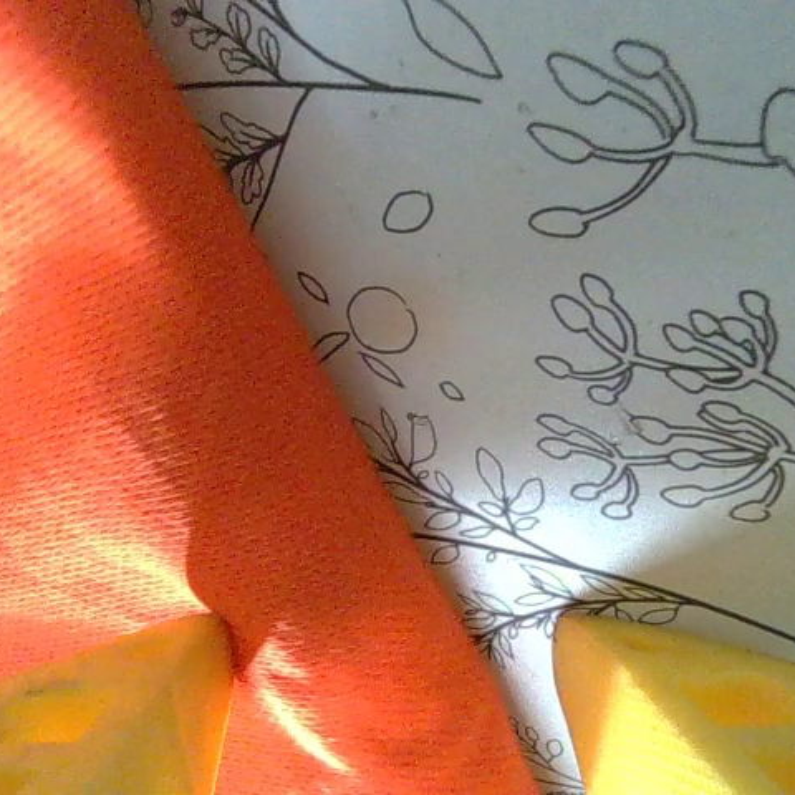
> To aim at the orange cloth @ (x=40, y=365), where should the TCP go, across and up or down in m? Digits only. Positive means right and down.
(-0.047, -0.040)
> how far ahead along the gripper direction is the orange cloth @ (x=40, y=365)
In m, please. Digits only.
0.009
